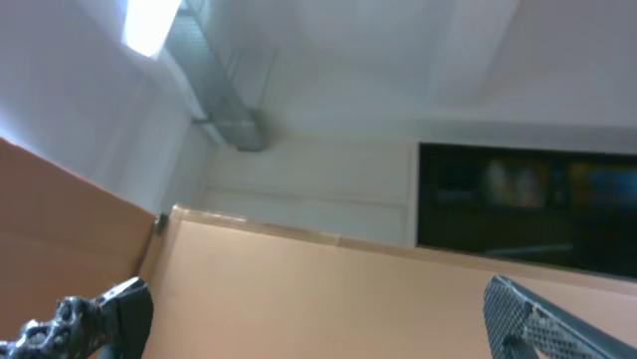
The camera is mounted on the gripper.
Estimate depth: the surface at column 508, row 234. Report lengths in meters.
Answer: 2.52
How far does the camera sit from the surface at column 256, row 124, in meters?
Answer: 3.08
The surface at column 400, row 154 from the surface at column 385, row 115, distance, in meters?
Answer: 0.40
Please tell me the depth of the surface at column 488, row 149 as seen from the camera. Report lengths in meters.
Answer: 2.90
